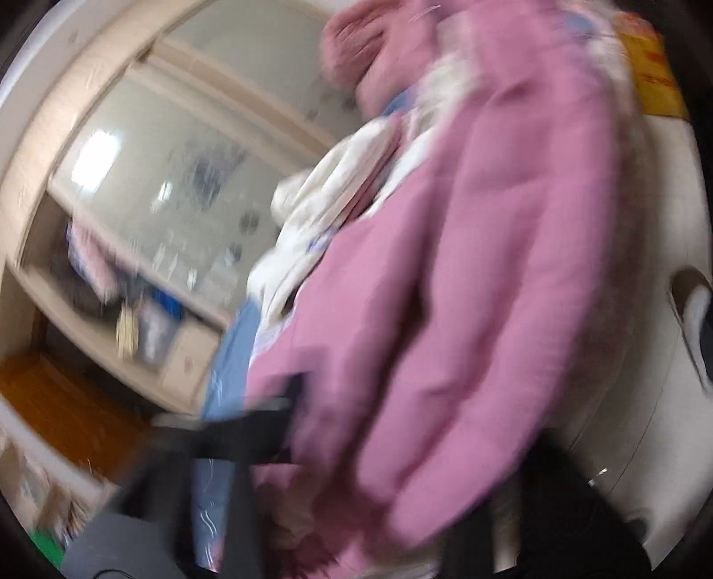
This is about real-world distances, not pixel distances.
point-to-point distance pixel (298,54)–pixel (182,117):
72.4 centimeters
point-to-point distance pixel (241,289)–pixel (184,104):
100.9 centimeters
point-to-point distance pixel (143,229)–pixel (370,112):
118.6 centimeters
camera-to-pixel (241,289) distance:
120.3 centimeters
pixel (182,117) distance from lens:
96.3 centimeters
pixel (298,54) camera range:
111.6 centimeters
